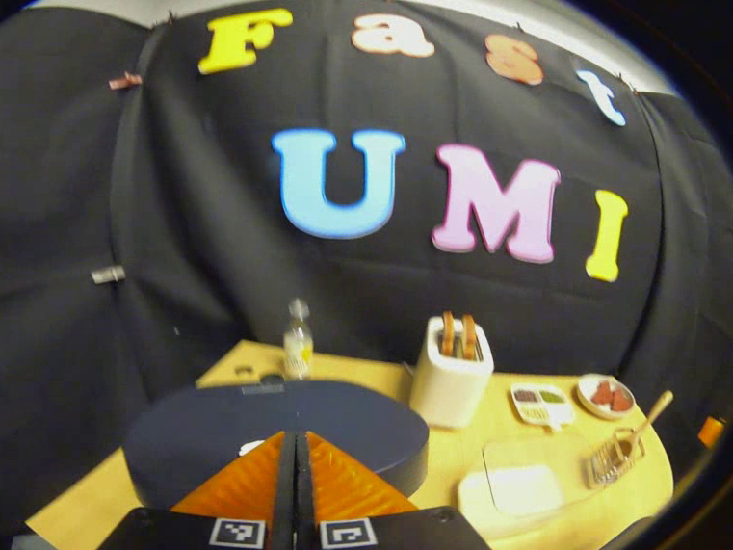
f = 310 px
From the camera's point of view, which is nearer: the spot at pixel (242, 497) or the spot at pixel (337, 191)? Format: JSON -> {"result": "spot at pixel (242, 497)"}
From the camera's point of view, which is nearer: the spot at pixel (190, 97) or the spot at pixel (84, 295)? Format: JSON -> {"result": "spot at pixel (84, 295)"}
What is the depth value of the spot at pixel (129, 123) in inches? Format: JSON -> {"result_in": 25.6}
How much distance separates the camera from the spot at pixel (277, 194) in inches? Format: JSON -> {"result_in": 29.5}
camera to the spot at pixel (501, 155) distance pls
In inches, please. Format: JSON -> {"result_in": 27.9}
